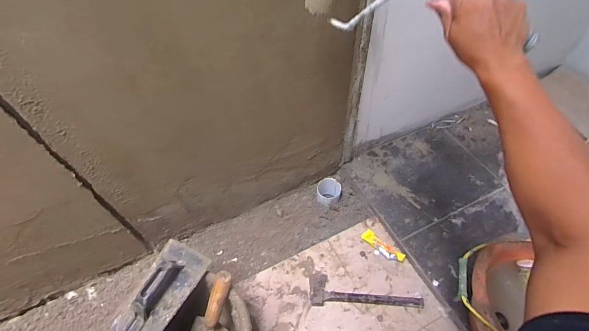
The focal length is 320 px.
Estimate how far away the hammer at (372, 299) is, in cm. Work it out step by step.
Edge pixels: (309, 296), (423, 299)
True size parallel to the image plane ≈ 28.6 cm
Apparent size = sqrt((423 - 309)^2 + (299 - 296)^2) = 114 px
Distance = focal length * true size / apparent size = 320 * 28.6 / 114 = 80.3 cm
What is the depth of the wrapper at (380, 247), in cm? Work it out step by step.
Edge pixels: (363, 233), (403, 261)
True size parallel to the image plane ≈ 13.5 cm
Apparent size = sqrt((403 - 363)^2 + (261 - 233)^2) = 49 px
Distance = focal length * true size / apparent size = 320 * 13.5 / 49 = 88.2 cm
